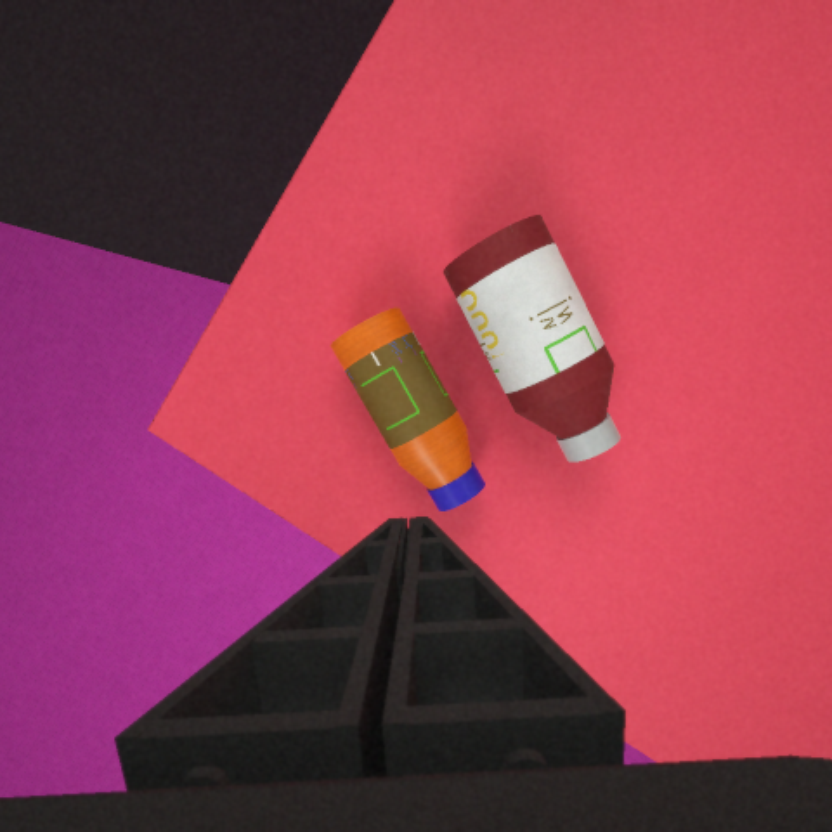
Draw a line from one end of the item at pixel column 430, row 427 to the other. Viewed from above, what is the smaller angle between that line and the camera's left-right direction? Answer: 60°.
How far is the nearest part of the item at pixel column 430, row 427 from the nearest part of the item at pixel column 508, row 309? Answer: 1.1 inches.
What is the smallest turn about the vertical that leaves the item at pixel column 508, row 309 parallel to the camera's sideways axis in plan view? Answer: 62°.
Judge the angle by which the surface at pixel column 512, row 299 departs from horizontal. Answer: 12°.
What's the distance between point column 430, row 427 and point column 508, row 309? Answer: 2.7 inches.
